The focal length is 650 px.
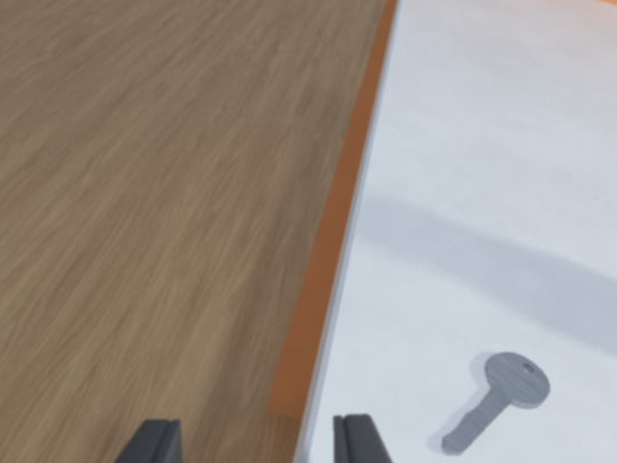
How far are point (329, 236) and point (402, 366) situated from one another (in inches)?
27.61

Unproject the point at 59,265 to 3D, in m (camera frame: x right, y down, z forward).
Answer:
(-0.506, 0.070, 1.334)

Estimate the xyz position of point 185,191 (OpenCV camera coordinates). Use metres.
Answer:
(-0.303, -0.099, 1.616)

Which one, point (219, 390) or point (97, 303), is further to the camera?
point (97, 303)

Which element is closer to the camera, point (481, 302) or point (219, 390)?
point (481, 302)

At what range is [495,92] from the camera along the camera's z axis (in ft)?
1.38

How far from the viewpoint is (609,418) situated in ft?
0.73

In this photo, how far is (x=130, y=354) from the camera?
1205 mm

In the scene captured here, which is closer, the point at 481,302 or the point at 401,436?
the point at 401,436

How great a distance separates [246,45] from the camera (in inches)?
92.90

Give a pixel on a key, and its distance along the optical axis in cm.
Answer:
(503, 394), 21.6 cm

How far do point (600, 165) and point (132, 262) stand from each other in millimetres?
1155

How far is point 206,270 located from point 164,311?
151mm

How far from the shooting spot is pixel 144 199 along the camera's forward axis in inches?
61.28

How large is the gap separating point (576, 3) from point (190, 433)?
0.87 m

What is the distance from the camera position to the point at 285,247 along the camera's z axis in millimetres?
1532

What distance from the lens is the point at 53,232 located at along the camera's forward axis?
1.41 m

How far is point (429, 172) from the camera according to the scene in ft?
1.06
